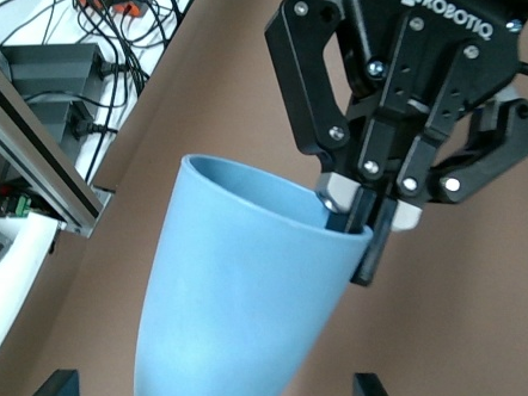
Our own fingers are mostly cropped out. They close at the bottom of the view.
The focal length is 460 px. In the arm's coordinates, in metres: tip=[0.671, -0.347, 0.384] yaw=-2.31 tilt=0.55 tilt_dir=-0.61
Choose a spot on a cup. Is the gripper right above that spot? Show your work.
Cup: pixel (226, 322)
Spot straight below the gripper: (231, 390)
Gap right in the image ≈ 0.000 m
Gap up in the image ≈ 0.023 m
Image right, in the arm's axes = (cos(yaw), sin(yaw)) = (cos(-2.31), sin(-2.31)) = (-0.674, -0.739)
Image up, in the arm's axes = (-sin(yaw), cos(yaw)) = (0.739, -0.674)
Move = gap right × image right + gap up × image up = 0.000 × (-0.674, -0.739) + 0.023 × (0.739, -0.674) = (0.017, -0.016) m
Goal = tip + move = (0.671, -0.347) + (0.017, -0.016) = (0.688, -0.363) m
Length of the move = √(0.017² + (-0.016)²) = 0.023 m
Lined up (within 0.02 m)? 0.023 ≥ 0.02, so no
